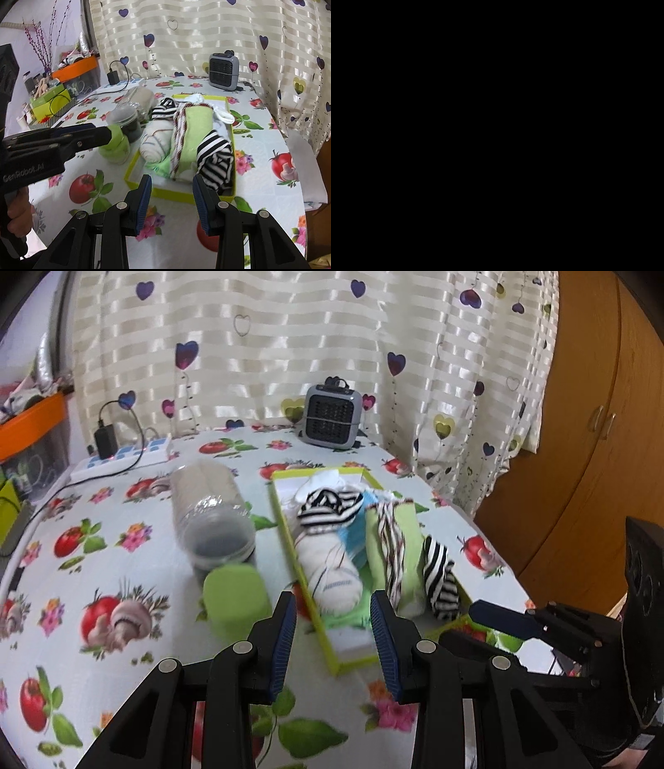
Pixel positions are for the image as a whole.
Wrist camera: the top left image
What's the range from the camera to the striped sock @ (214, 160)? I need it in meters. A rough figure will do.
0.16 meters
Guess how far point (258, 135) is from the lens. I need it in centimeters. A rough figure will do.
26 centimeters
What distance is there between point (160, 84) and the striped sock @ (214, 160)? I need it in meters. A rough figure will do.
0.50 meters
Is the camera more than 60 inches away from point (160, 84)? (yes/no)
no
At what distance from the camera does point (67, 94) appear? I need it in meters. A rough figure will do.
0.60 meters
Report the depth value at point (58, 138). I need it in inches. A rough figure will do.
3 inches
